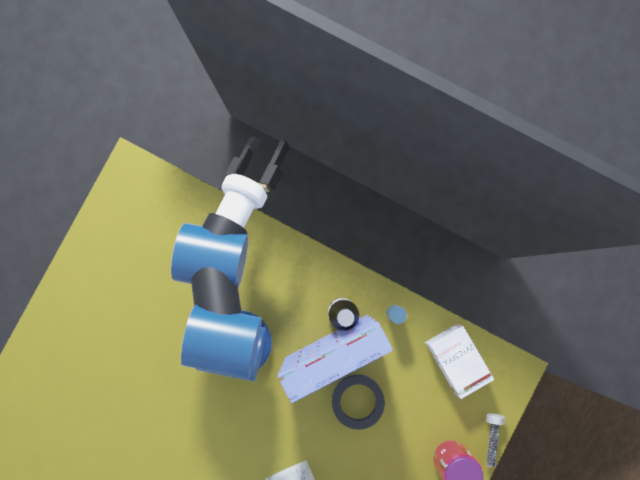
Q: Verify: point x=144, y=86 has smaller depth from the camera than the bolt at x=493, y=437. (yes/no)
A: no
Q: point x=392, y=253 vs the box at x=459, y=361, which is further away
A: point x=392, y=253
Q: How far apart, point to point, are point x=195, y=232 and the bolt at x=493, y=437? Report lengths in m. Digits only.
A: 0.75
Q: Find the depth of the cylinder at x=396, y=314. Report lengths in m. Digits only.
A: 1.37
